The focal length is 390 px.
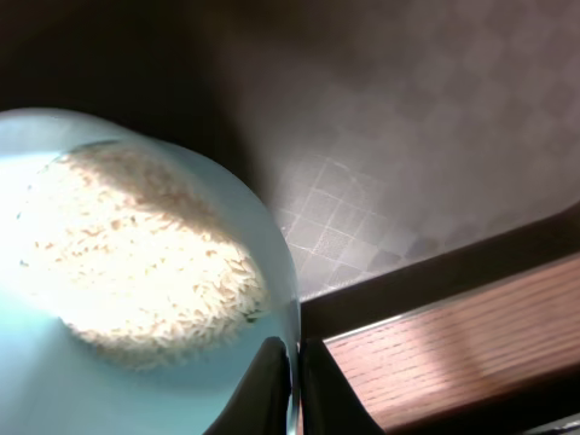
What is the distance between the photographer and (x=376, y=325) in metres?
0.161

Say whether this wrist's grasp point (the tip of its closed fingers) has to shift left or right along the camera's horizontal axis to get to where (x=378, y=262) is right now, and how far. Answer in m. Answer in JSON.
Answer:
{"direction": "right", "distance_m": 0.038}

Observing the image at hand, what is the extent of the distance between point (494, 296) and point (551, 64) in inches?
4.06

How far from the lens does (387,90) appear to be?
135 millimetres

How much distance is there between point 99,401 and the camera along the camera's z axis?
13.3 cm

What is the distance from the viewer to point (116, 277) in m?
0.135

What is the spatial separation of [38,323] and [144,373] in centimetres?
4.0

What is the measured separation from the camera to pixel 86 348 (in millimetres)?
139

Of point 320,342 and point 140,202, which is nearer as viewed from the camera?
point 320,342

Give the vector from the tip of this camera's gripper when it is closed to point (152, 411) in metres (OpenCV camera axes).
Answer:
(-0.047, 0.033, 0.039)

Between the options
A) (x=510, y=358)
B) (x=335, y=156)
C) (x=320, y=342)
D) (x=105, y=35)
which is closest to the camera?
(x=320, y=342)

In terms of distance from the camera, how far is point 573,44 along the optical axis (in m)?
0.133

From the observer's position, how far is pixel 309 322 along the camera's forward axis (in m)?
0.168

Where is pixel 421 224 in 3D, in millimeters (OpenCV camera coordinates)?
(54, 3, 160)

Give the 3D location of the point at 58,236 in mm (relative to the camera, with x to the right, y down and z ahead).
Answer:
(-77, 6, 130)

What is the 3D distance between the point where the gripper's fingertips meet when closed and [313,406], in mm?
32

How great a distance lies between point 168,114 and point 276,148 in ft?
0.126

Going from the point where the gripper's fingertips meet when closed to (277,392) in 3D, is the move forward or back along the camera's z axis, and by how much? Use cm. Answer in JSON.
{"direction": "back", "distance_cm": 2.6}

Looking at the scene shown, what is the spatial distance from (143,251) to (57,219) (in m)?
0.029

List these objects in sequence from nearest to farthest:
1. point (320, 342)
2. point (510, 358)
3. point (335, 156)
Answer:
point (320, 342) < point (335, 156) < point (510, 358)

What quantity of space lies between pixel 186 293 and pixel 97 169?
5.0 cm

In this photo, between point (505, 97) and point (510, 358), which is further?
point (510, 358)

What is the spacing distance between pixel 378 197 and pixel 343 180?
0.053 ft

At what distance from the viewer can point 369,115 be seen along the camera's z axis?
0.454 ft

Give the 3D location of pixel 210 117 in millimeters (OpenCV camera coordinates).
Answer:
(-27, -34, 135)

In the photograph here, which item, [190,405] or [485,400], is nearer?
[190,405]

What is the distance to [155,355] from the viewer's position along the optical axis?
0.140 meters
